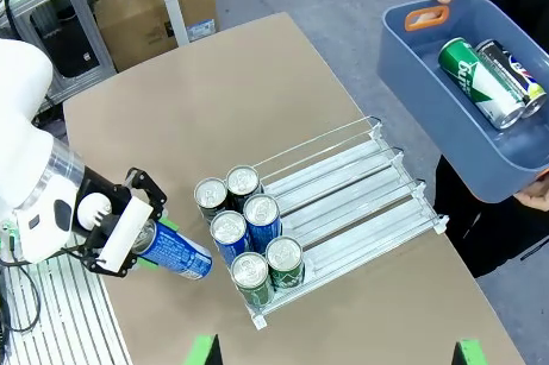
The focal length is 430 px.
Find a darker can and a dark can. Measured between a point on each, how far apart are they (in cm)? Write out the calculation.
Darker can: at (262, 212), depth ≈ 61.1 cm
Dark can: at (228, 225), depth ≈ 60.0 cm
Offset across the image ≈ 5.2 cm
Depth offset = 61.1 - 60.0 = 1.1 cm
Total distance = √(offset across the image² + depth offset²) = √(5.2² + 1.1²) = 5.3 cm
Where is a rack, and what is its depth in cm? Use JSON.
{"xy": [351, 206], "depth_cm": 77.3}
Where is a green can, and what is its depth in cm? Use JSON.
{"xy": [487, 90], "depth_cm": 50.2}
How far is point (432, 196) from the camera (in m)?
1.815
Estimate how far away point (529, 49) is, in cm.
50.0
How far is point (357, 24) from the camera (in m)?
2.167
